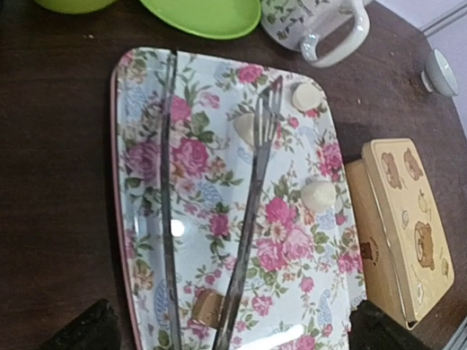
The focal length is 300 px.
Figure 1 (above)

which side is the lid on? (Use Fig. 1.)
right
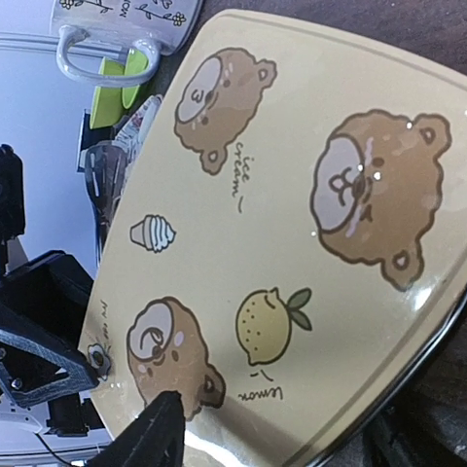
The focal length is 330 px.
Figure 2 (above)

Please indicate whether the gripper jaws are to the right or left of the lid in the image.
left
